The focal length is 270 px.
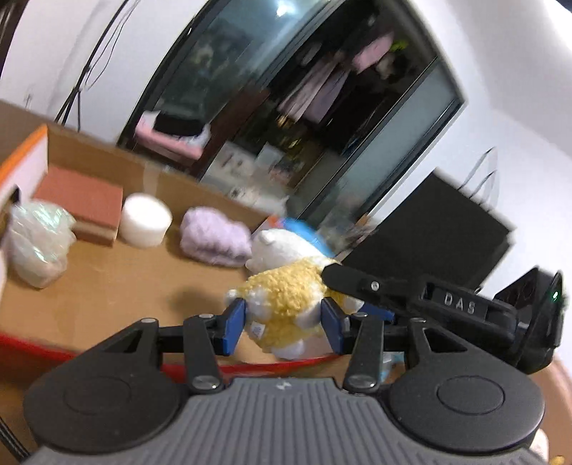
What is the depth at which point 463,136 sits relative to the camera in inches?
85.13

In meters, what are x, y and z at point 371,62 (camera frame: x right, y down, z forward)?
(0.809, -1.655, 2.003)

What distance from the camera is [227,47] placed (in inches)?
53.99

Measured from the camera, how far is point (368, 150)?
217.5cm

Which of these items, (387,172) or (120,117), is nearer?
(120,117)

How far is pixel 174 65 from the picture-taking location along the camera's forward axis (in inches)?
50.42

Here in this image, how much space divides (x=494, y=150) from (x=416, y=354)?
3.054m

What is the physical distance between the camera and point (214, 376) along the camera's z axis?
63mm

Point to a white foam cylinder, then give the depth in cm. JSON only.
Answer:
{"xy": [146, 225], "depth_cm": 25.2}

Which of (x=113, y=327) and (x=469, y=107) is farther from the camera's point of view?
(x=469, y=107)

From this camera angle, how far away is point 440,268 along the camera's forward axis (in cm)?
42.4

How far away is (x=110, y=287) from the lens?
0.197 meters

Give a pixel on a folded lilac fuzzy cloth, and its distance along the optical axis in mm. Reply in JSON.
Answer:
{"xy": [214, 237], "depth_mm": 300}

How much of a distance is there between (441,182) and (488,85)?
2733 mm

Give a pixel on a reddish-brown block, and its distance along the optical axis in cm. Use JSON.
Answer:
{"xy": [83, 207], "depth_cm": 20.0}

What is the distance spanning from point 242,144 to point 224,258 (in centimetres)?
327.4

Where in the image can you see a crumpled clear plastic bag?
(37,243)

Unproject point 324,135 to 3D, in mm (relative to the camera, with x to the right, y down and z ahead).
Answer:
(491, -1301, 3140)

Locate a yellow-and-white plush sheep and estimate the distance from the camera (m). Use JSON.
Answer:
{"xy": [286, 304], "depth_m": 0.143}

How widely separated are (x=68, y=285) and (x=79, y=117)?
1578 mm

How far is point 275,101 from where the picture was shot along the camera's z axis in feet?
9.650

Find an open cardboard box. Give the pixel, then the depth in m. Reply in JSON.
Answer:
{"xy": [118, 279], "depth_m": 0.210}

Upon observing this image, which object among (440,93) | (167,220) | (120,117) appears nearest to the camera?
(167,220)
